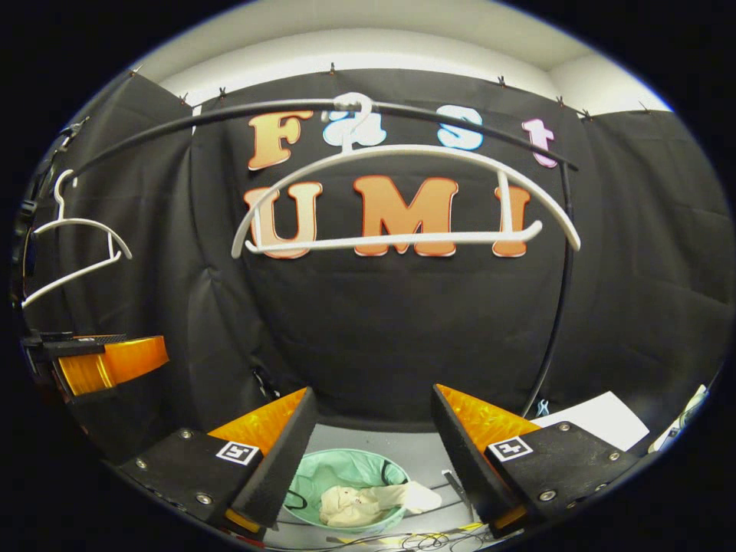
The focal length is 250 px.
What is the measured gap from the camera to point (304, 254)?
88.5cm

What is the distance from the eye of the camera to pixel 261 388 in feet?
3.425

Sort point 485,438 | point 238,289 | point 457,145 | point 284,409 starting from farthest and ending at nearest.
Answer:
point 238,289 > point 457,145 > point 284,409 > point 485,438

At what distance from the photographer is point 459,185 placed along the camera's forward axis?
84.3cm

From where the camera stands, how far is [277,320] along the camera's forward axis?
3.130ft

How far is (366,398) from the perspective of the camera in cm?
105.3

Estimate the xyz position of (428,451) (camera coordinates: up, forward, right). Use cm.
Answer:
(-106.6, 95.8, 32.2)

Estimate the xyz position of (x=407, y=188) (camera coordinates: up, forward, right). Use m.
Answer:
(0.369, 0.853, 0.147)

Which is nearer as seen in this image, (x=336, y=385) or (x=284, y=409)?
(x=284, y=409)

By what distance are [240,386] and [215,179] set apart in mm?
1159

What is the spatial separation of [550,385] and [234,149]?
89.75 inches

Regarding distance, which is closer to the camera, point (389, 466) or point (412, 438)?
point (389, 466)

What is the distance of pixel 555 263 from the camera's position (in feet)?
2.954

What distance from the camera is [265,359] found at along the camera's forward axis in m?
1.038

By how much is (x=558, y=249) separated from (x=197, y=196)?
5.423ft

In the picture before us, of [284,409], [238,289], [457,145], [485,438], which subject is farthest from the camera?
[238,289]

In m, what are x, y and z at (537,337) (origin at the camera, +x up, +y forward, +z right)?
(-0.351, 0.994, 0.863)

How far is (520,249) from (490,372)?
0.700 meters

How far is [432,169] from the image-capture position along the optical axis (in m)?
0.832

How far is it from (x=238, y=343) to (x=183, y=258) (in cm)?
51.6

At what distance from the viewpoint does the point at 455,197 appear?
0.856 m

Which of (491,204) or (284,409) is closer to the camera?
(284,409)

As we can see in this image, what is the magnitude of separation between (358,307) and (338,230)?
0.339m
